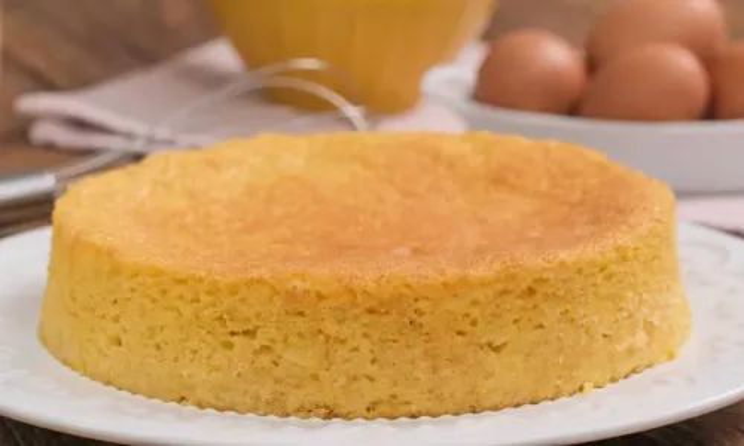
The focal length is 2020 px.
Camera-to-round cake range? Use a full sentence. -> The estimated depth of the round cake from the camera is 61 centimetres.
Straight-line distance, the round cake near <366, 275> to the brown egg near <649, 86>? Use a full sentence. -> Taking depth into account, the round cake near <366, 275> and the brown egg near <649, 86> are 32 centimetres apart.
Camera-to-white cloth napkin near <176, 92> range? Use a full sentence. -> The white cloth napkin near <176, 92> is at a depth of 110 centimetres.
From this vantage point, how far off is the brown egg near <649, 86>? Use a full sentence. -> Measured from the camera, the brown egg near <649, 86> is 90 centimetres away.
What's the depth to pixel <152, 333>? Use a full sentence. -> In this image, the depth of pixel <152, 333> is roughly 63 centimetres.
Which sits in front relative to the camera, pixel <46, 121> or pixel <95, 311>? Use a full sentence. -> Of pixel <46, 121> and pixel <95, 311>, the shallower in depth is pixel <95, 311>.
